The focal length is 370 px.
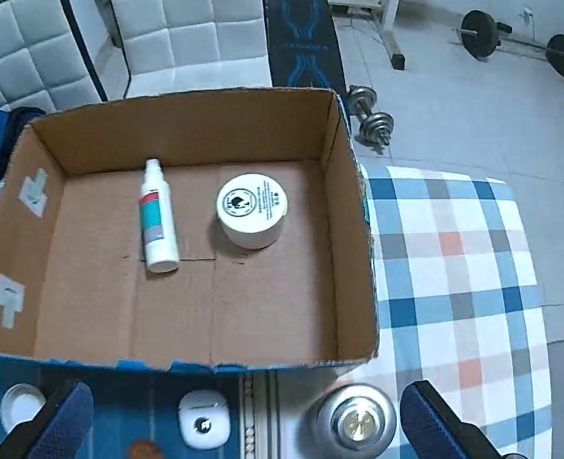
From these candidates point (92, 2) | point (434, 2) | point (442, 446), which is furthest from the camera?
point (434, 2)

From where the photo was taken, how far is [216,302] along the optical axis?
0.336 meters

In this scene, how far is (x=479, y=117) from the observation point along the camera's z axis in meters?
1.465

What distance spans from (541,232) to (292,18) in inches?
52.00

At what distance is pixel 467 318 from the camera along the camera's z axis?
340 millimetres

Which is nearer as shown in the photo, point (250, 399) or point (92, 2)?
point (250, 399)

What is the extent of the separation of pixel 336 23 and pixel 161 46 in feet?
3.940

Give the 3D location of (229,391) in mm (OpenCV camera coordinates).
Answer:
(-45, 141, 301)

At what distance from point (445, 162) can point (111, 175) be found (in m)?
1.252

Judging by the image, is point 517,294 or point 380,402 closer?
point 380,402

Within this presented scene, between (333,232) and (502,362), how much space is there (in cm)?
22.7

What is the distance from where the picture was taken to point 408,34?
5.637ft

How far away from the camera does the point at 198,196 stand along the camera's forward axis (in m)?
0.386

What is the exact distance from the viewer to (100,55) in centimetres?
154.5

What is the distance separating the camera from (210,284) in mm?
344

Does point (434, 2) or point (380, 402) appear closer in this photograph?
point (380, 402)

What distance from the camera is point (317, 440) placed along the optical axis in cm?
26.0

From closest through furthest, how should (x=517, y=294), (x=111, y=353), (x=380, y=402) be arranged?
(x=380, y=402) < (x=111, y=353) < (x=517, y=294)

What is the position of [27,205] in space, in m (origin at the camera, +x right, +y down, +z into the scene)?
(-0.257, -0.032, 0.314)

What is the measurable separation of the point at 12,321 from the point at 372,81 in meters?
1.563

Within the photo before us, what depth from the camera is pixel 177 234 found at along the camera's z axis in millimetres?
366

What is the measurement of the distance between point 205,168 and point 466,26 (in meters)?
1.975

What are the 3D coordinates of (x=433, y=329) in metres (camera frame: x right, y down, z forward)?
(0.151, 0.093, 0.334)
